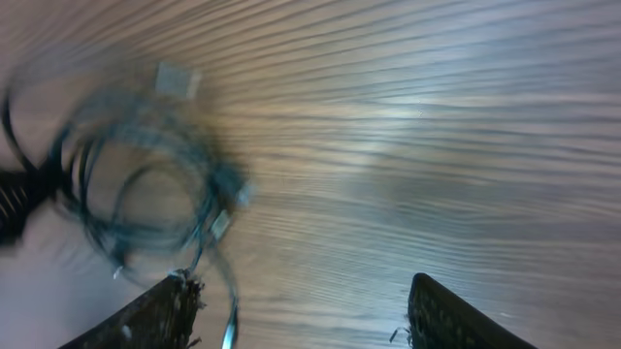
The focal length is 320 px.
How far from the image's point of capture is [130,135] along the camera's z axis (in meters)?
0.311

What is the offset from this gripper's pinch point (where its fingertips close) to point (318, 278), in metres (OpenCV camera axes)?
(0.009, 0.051, 0.161)

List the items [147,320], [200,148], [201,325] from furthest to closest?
[201,325] → [200,148] → [147,320]

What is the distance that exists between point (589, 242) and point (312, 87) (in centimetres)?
19.5

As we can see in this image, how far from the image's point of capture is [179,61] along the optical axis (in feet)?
0.889

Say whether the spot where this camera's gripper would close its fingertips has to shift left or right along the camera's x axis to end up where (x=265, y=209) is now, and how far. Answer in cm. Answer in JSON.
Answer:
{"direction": "left", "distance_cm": 3.5}

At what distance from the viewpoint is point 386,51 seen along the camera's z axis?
205mm

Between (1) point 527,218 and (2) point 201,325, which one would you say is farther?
(2) point 201,325

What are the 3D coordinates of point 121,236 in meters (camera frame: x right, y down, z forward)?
(-0.205, 0.070, 0.346)

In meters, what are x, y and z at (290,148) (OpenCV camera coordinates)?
(-0.013, -0.019, 0.245)

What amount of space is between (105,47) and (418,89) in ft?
0.969

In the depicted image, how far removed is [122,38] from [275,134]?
7.16 inches

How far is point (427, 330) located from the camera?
81 mm

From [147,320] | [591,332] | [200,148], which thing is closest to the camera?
[147,320]

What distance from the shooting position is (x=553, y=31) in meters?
0.169

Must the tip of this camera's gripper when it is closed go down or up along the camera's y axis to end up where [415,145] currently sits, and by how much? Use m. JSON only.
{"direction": "up", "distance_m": 0.053}

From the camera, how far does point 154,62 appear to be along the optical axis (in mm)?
282

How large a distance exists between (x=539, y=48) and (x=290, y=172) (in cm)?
17.5

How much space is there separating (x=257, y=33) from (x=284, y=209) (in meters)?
0.138

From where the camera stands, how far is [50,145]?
0.368 m

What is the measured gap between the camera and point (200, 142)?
0.913ft

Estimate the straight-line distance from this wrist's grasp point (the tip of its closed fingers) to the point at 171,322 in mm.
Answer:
38

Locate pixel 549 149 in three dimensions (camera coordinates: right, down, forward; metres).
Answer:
(0.139, -0.013, 0.180)

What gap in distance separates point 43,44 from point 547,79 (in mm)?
461

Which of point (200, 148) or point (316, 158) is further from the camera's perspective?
point (200, 148)

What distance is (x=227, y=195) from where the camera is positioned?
0.909 feet
